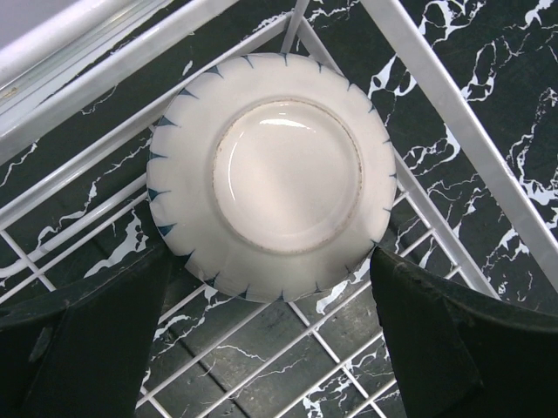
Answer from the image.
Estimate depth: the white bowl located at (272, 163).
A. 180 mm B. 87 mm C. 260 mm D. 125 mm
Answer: D. 125 mm
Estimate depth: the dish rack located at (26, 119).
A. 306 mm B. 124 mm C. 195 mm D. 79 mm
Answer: C. 195 mm
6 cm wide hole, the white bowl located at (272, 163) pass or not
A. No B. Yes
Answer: A. No
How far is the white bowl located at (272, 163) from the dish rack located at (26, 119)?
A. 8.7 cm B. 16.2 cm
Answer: B. 16.2 cm
